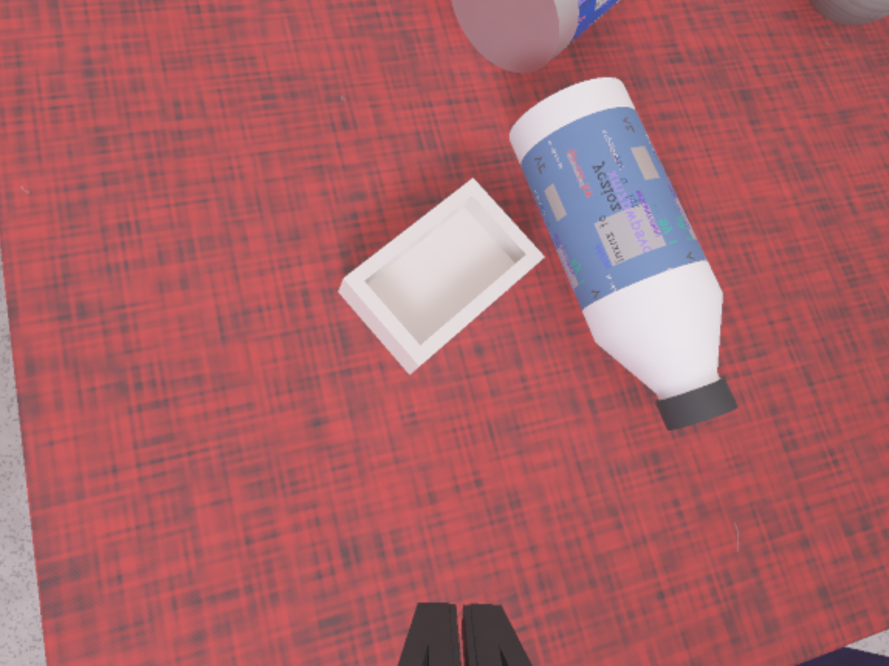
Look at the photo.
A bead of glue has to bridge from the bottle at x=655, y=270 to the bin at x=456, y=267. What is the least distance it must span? 0.7 centimeters
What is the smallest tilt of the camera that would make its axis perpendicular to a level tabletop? 21 deg
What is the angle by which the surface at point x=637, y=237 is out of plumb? 67 deg
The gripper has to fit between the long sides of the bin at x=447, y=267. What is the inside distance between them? 3.6 centimeters
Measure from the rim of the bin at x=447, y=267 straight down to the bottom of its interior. 1.3 centimeters
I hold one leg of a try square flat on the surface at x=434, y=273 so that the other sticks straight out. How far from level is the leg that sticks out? 90 deg
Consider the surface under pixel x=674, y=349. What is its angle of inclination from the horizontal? 41 deg
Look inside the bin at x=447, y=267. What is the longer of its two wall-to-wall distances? 6.6 centimeters
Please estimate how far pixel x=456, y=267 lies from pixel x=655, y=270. 8.6 centimeters
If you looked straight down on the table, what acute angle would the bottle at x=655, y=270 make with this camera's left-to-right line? 69 deg
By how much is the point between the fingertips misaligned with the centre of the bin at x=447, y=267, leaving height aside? 12.5 centimeters
